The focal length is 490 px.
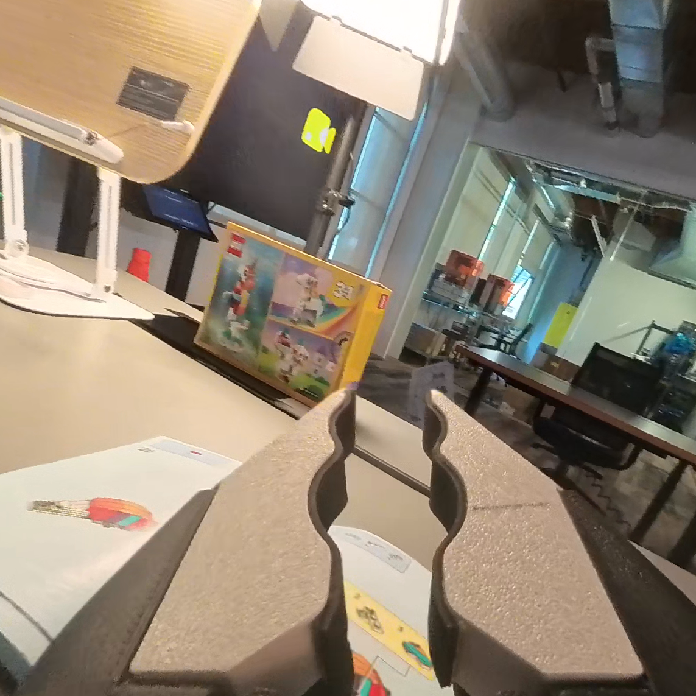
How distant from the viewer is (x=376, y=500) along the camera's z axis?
355 millimetres

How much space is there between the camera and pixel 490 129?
5.363 meters

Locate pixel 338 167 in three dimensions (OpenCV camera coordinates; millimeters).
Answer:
(-5, -254, 805)

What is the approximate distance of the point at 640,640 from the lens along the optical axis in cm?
5.7

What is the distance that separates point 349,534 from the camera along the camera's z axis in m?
0.276

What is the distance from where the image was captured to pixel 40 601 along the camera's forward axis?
159 millimetres

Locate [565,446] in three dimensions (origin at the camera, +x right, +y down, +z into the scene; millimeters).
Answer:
(1264, 586, 2652)

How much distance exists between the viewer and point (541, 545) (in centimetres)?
7.5

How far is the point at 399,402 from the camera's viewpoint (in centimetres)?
394.3

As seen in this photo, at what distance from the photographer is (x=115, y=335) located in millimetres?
533

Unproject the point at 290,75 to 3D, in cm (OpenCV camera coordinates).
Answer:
(-18.9, -96.5, 208.6)

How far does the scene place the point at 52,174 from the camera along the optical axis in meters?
2.644
